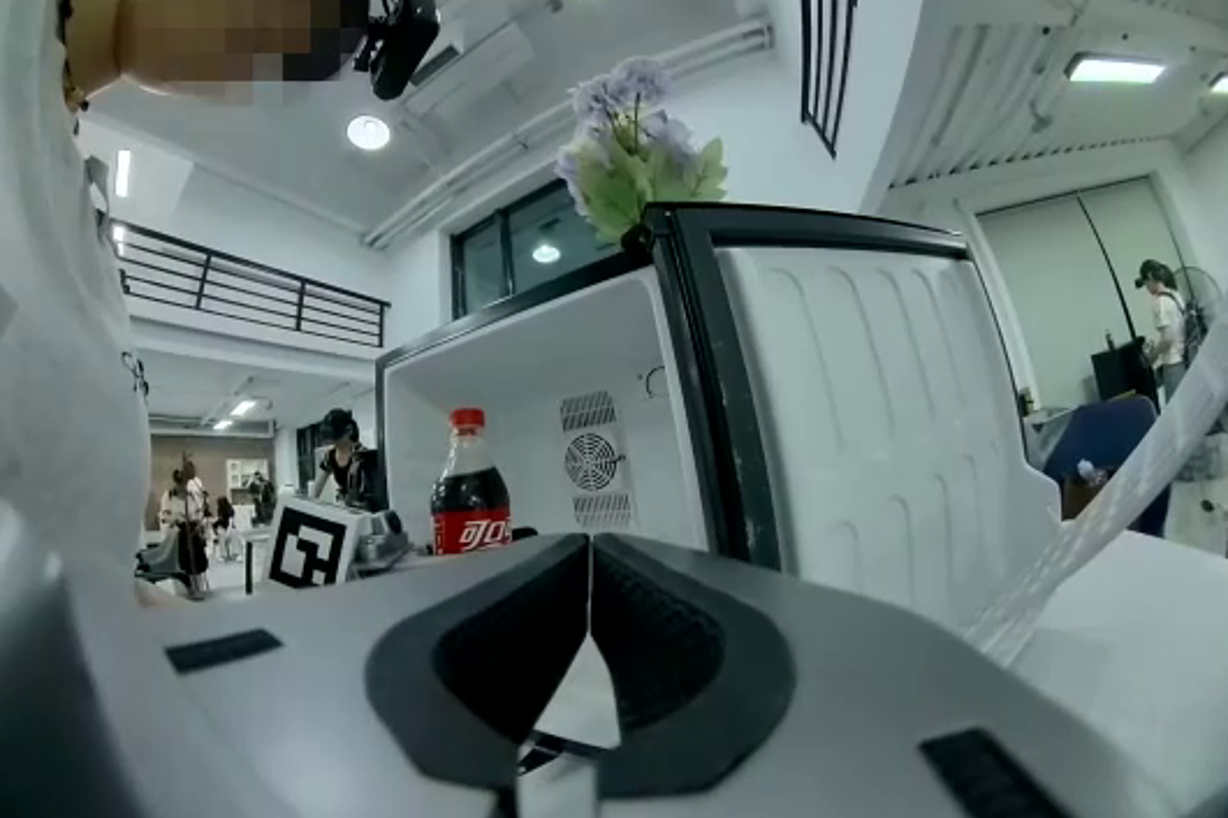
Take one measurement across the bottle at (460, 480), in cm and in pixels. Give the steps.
Real size ≈ 5.0 cm
Edge pixels: (437, 482), (502, 479)
Size in pixels = √((502 − 437)² + (482 − 479)²) = 65 px
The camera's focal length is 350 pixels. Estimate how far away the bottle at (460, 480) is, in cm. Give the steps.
Depth = focal length × real size / size in pixels = 350 × 5.0 / 65 = 26.9 cm
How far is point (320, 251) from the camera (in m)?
4.18
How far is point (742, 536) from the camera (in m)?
0.17
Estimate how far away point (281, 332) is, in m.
3.38
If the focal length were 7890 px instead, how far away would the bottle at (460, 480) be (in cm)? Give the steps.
Depth = focal length × real size / size in pixels = 7890 × 5.0 / 65 = 606.9 cm
